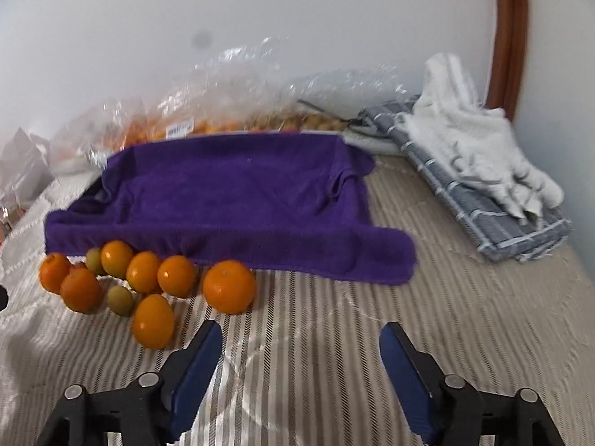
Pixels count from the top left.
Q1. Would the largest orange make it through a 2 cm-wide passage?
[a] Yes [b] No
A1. b

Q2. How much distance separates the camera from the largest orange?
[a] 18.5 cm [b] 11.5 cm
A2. a

